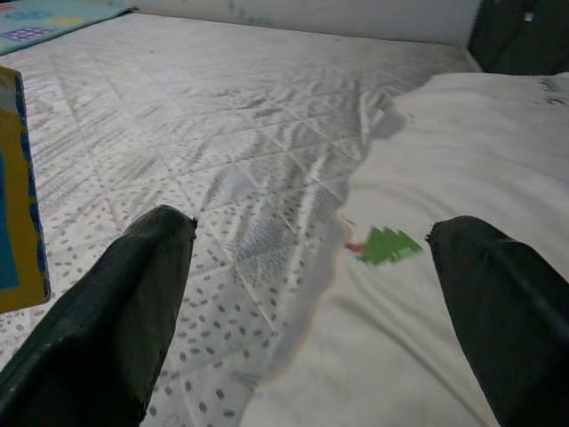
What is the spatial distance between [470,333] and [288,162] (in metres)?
0.53

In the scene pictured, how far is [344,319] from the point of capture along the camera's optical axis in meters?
0.24

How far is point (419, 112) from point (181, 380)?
1.248 ft

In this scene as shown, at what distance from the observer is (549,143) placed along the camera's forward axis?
1.000 ft

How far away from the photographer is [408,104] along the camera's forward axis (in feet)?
1.55

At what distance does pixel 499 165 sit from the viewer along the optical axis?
0.947ft

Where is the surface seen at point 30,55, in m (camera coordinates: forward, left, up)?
(0.982, 0.686, 0.420)

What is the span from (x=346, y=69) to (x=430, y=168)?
76.4cm

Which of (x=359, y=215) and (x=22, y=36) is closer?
(x=359, y=215)

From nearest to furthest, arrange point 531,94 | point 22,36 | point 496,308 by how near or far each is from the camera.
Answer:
point 496,308 < point 531,94 < point 22,36

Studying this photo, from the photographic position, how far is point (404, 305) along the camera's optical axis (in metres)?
0.23

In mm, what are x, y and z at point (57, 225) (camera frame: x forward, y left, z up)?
(456, 286, -19)

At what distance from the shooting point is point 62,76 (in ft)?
2.83

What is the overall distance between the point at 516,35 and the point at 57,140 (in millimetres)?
998

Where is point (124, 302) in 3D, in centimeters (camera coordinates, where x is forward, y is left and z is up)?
(6.1, 2.7, -1.5)

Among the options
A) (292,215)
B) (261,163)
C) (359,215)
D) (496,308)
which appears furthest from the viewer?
(261,163)

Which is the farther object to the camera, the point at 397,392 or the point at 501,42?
the point at 501,42

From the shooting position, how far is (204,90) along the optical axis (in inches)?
32.70

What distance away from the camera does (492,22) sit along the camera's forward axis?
99.7cm

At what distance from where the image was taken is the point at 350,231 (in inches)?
12.10

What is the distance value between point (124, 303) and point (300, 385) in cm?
20.5

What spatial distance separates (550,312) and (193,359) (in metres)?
0.32

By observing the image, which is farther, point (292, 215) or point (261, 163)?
point (261, 163)
